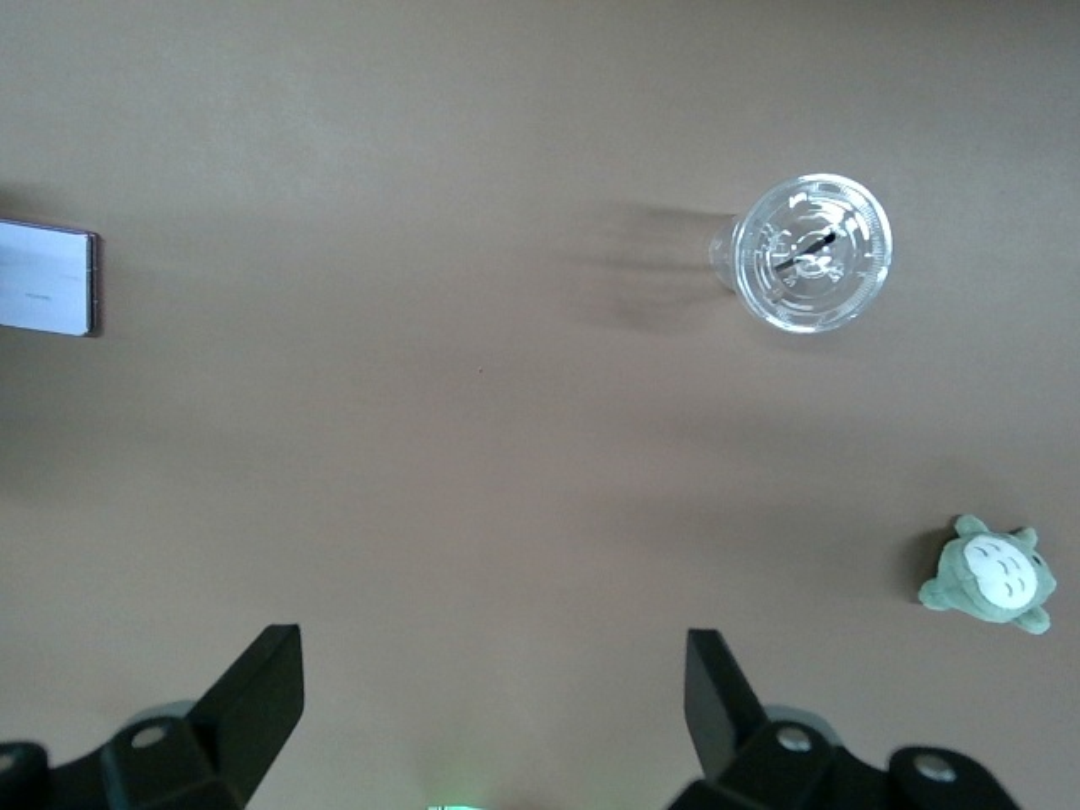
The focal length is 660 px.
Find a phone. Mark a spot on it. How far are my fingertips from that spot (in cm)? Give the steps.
Where the fingertips would meet: at (501, 645), depth ~ 16.4 cm
Phone: at (46, 262), depth ~ 53.0 cm
Ahead = object depth - fingertip depth = 53.0 - 16.4 = 36.6 cm
Right of the fingertips ~ -39.7 cm
Down from the fingertips ~ -17.9 cm
Straight-line distance = sqrt(ahead**2 + right**2 + down**2) = sqrt(36.6**2 + (-39.7)**2 + (-17.9)**2) = 56.9 cm
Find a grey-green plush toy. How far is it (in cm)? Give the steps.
Position in the image: (991, 577)
Edge pixels: (981, 619), (1002, 533)
Span in pixels = sqrt((1002 - 981)**2 + (619 - 533)**2) = 89 px
Actual span ~ 7.6 cm
Distance = focal length * actual span / span in pixels = 660 * 7.6 / 89 = 56.4 cm
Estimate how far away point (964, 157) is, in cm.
52.9
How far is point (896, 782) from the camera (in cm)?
9.5
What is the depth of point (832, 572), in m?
0.617
